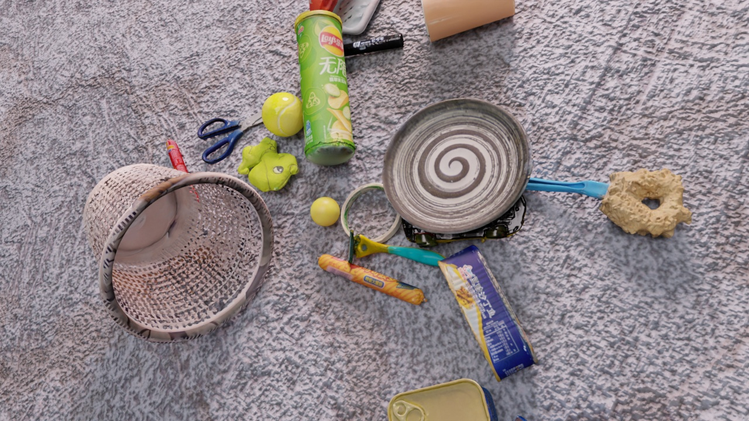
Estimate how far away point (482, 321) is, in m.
0.57
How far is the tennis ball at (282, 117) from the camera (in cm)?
79.9
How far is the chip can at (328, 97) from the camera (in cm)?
76.9
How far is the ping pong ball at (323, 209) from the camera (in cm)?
73.1
